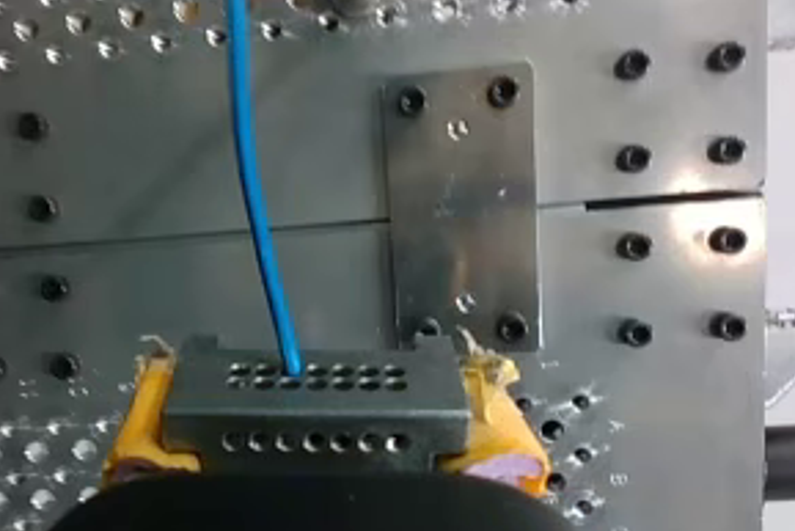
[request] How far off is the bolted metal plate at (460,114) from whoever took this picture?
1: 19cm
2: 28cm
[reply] 2
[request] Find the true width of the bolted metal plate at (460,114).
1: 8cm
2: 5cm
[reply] 2
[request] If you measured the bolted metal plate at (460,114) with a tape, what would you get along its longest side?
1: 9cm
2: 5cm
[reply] 1
